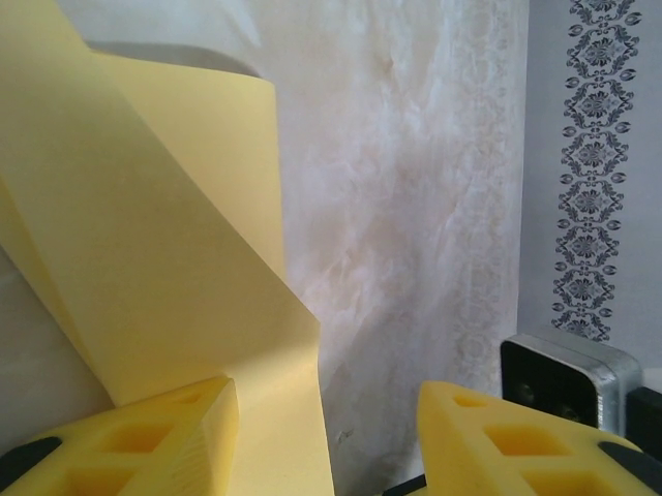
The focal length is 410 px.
the surface at [564, 379]-the surface at [173, 107] closer to camera: surface at [173, 107]
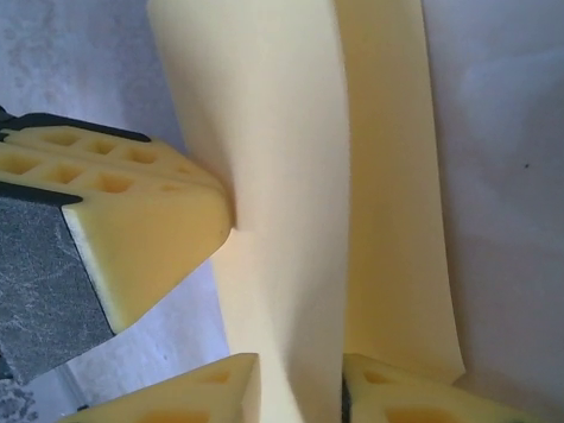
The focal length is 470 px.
the surface at [302, 48]-the surface at [115, 162] closer to camera: surface at [302, 48]
